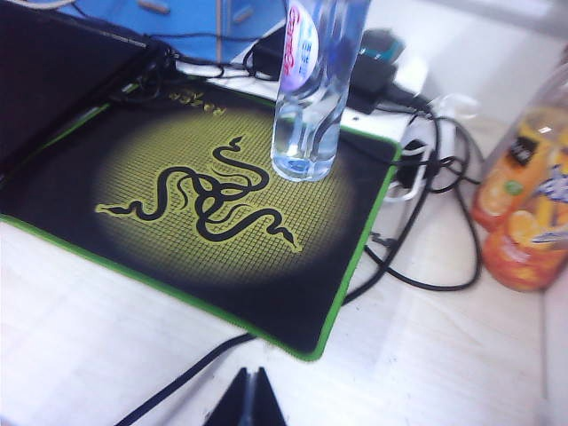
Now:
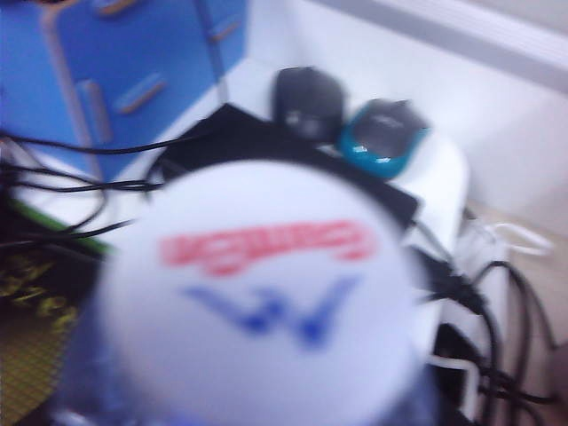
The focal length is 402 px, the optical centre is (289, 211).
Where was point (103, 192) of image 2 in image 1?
[221, 67]
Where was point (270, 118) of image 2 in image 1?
hidden
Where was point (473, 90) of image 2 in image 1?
[429, 21]
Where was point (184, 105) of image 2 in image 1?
[258, 30]
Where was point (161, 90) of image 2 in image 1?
[250, 15]
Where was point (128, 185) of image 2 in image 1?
[234, 65]
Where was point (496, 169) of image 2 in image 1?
[449, 75]
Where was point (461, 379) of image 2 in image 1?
[421, 153]
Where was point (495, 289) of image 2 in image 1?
[446, 131]
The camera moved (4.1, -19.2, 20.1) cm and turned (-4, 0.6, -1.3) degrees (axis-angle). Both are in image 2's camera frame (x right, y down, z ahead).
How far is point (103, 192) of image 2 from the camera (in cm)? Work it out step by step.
Same point in image 1: (221, 67)
Lens distortion: small
With the camera's turn undone = (221, 67) rotated by (4, -0.6, 1.3) degrees = (218, 33)
Disparity in y = 33 - 192 = -159 px
Pixels from centre = 33 - 211 = -178 px
Depth = (focal length × move down - pixels from centre × move ahead) / disparity = (402 × (-19.2) - (-178) × 20.1) / (-159) = (-7718.4 - (-3577.8)) / (-159) = -4140.6 / (-159) = 26.0 cm
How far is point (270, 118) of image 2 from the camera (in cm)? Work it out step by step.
Same point in image 1: hidden, so can't triangulate
Estimated depth ≈ 33.6 cm
